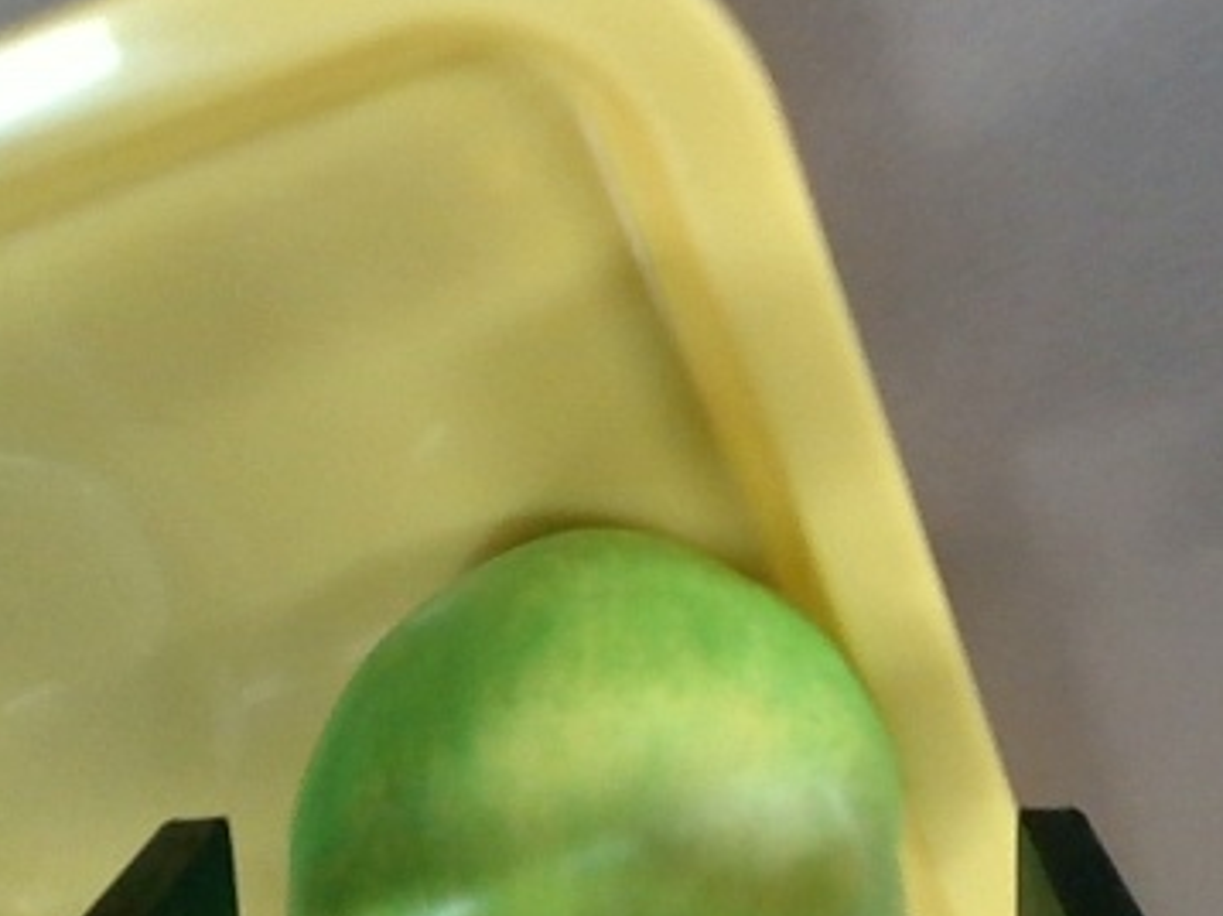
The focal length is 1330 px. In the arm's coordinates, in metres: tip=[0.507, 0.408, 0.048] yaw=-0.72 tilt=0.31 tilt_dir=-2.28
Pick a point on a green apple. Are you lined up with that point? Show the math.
Green apple: at (596, 900)
Where the gripper would land: (628, 838)
Offset right in the picture ~ -0.003 m
Offset up in the picture ~ 0.009 m, after correcting for the viewing angle (in raw pixels, the point is below the landing spot)
Picture right, in the arm's axes = (cos(yaw), sin(yaw)) = (cos(-0.72), sin(-0.72)) = (0.752, -0.659)
Picture up, in the arm's axes = (-sin(yaw), cos(yaw)) = (0.659, 0.752)
Move = offset right * picture right + offset up * picture up = -0.003 * (0.752, -0.659) + 0.009 * (0.659, 0.752) = (0.004, 0.009) m
New position = tip + move = (0.507, 0.408) + (0.004, 0.009) = (0.511, 0.417) m
Distance to move = sqrt(0.004**2 + 0.009**2) = 0.010 m
Lined up (within 0.02 m)? 0.010 < 0.02, so yes
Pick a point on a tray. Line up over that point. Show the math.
Tray: at (73, 377)
Where the gripper would land: (628, 838)
Offset right in the picture ~ -0.073 m
Offset up in the picture ~ 0.049 m
Picture right, in the arm's axes = (cos(yaw), sin(yaw)) = (cos(-0.72), sin(-0.72)) = (0.752, -0.659)
Picture up, in the arm's axes = (-sin(yaw), cos(yaw)) = (0.659, 0.752)
Move = offset right * picture right + offset up * picture up = -0.073 * (0.752, -0.659) + 0.049 * (0.659, 0.752) = (-0.023, 0.085) m
New position = tip + move = (0.507, 0.408) + (-0.023, 0.085) = (0.484, 0.493) m
Distance to move = sqrt((-0.023)**2 + 0.085**2) = 0.088 m
Already lined up (within 0.02 m)? 0.088 >= 0.02, so no
